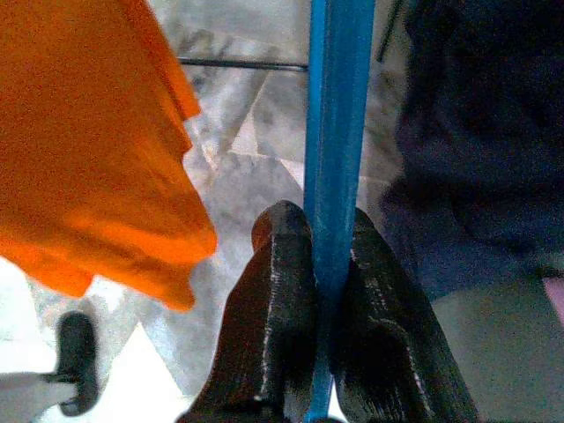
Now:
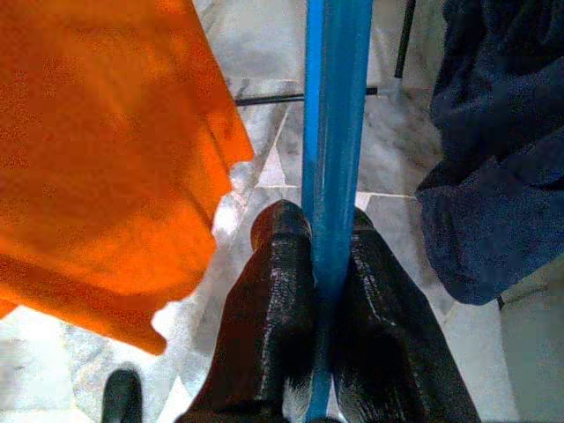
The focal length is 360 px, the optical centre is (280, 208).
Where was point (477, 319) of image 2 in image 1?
hidden
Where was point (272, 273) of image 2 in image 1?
on the gripper
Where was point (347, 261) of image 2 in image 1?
on the gripper
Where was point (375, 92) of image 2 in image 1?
hidden
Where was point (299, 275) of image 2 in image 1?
on the gripper
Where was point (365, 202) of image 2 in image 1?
hidden
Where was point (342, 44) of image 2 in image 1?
on the gripper
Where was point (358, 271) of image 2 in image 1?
on the gripper
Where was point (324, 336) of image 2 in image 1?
on the gripper
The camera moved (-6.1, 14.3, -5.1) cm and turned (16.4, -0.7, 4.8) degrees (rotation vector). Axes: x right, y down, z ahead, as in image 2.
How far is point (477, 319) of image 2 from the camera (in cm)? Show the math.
Match in image 1: hidden, so can't triangulate
Depth ≈ 66.2 cm
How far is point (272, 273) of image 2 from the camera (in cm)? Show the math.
Match in image 1: it moves with the camera, so can't triangulate
Depth ≈ 6.4 cm
